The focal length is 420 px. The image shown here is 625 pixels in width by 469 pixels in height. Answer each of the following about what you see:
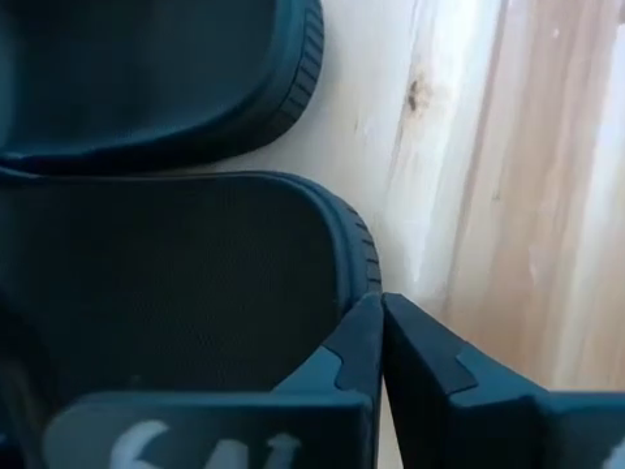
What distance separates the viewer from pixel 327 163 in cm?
15.3

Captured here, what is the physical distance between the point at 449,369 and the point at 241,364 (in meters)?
0.079

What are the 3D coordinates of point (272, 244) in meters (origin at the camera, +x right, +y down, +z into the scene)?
(-0.012, 0.003, 0.128)

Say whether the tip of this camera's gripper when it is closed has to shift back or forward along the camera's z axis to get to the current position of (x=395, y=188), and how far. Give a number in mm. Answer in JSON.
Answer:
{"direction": "forward", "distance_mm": 34}

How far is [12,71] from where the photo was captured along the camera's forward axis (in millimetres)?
184

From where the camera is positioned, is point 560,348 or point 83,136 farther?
point 83,136

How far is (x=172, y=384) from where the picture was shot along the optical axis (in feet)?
0.448

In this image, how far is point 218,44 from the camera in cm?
14.2

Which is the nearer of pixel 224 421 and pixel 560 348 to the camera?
pixel 224 421

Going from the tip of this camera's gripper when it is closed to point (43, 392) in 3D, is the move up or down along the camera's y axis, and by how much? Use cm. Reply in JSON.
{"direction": "down", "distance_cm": 3.6}

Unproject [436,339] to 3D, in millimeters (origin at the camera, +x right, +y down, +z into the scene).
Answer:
(23, 19, 75)

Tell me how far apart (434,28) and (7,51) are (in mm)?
176

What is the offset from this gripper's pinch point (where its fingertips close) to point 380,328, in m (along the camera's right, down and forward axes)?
(-0.005, -0.001, -0.026)

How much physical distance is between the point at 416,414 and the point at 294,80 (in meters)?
0.106

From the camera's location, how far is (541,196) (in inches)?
4.86

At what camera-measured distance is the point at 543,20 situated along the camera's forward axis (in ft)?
0.432

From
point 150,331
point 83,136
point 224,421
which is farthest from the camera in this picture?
point 83,136

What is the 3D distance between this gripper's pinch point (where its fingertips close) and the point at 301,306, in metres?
0.025

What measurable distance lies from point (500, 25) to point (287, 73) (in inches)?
2.91

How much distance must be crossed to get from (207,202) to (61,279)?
0.065 m

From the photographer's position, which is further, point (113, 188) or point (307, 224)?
point (113, 188)

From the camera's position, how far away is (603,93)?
0.397 feet

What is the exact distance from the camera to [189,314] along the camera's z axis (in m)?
0.136

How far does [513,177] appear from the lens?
5.02 inches

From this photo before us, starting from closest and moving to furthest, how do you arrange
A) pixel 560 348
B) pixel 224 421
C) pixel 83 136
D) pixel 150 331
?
pixel 224 421
pixel 560 348
pixel 150 331
pixel 83 136

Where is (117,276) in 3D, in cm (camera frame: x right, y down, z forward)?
(-6.6, 1.4, 14.8)

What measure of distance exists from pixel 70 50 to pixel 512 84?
6.60 inches
